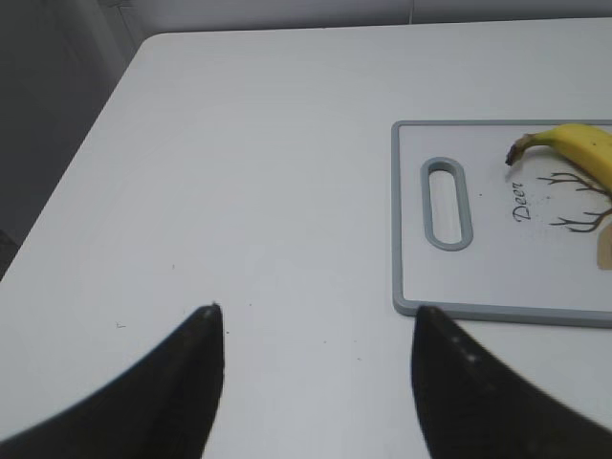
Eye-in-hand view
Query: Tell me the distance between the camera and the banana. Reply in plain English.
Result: The camera sees the banana at a depth of 42.3 cm.
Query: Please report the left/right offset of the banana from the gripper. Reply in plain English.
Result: The left/right displacement of the banana relative to the tool tip is 24.2 cm right.
